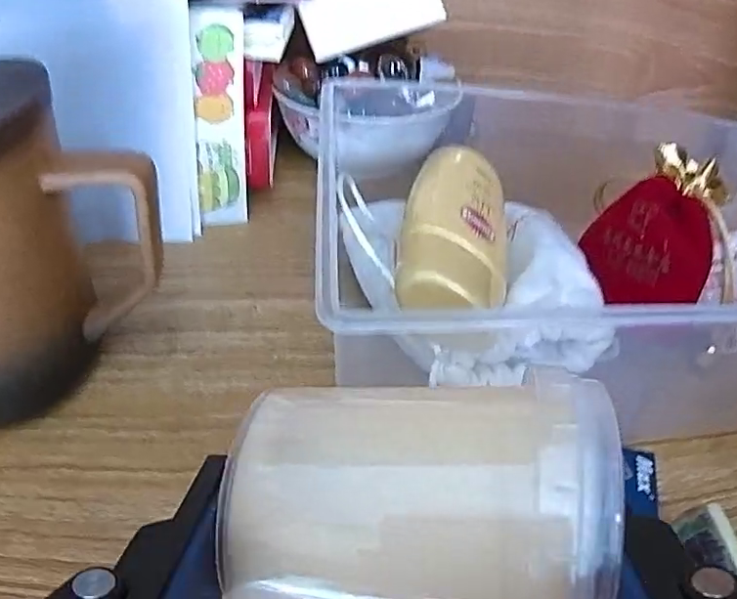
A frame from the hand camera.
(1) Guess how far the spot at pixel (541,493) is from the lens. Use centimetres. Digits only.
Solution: 8.6
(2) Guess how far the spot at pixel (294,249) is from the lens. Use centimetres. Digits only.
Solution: 28.9
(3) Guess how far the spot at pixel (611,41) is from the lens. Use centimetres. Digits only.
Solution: 36.8
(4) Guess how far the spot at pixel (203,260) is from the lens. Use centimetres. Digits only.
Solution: 27.9
